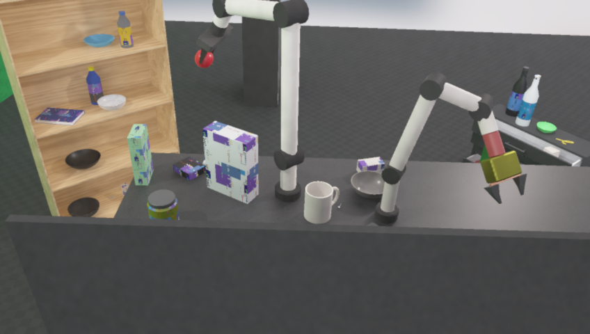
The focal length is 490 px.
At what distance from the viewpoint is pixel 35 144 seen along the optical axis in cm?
232.6

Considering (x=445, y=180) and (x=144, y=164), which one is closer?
(x=144, y=164)

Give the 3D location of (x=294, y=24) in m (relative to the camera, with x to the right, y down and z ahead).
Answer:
(-0.001, -0.370, 1.270)

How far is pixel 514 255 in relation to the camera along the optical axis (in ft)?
3.166

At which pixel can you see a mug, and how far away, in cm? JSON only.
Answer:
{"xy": [317, 205], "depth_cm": 144.3}

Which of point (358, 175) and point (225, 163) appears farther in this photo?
point (358, 175)

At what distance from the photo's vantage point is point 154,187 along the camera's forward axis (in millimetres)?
1606

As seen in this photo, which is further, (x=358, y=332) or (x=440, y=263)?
(x=358, y=332)

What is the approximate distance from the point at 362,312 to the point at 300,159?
573 mm

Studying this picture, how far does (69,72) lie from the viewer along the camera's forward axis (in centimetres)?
250.3

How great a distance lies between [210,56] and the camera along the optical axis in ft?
5.602

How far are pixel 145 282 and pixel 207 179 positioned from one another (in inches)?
24.12

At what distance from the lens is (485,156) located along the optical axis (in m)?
2.461

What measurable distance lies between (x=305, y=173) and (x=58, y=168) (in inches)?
63.09

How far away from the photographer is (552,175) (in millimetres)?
1743

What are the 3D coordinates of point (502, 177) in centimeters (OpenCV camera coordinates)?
(53.4, 2.8, 126.1)

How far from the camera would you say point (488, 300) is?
1.037 m

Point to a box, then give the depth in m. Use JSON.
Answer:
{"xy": [140, 154], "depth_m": 1.545}

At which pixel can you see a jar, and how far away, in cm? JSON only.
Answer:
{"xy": [163, 205], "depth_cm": 137.5}

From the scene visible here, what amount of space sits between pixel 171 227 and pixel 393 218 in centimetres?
76.6
